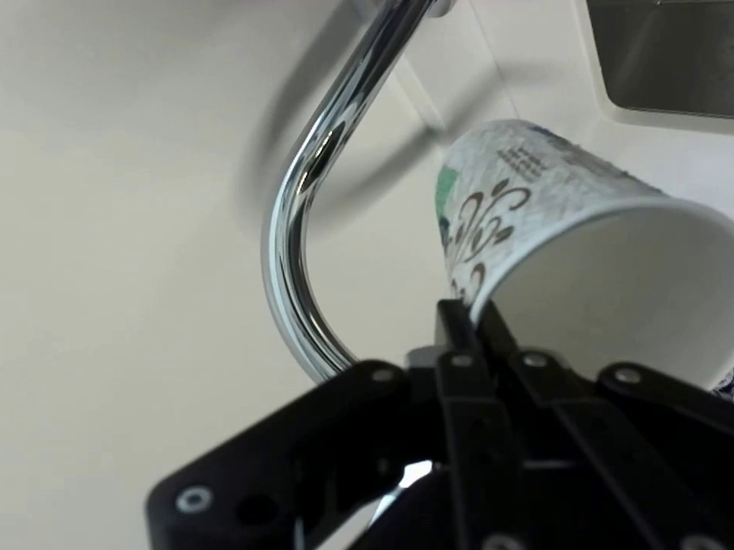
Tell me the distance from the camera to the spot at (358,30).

The depth is 0.472 metres.

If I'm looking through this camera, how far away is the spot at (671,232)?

Roughly 0.180 metres.

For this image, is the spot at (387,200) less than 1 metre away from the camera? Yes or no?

Yes

